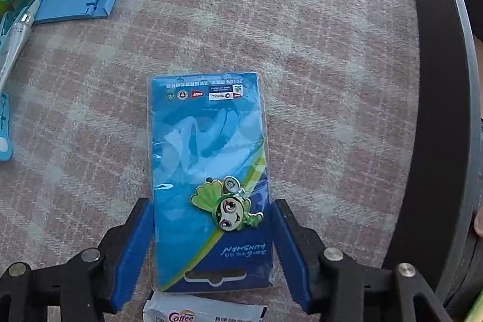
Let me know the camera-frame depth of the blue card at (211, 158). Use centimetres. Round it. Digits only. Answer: 12
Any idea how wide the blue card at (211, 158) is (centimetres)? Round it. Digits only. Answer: 5
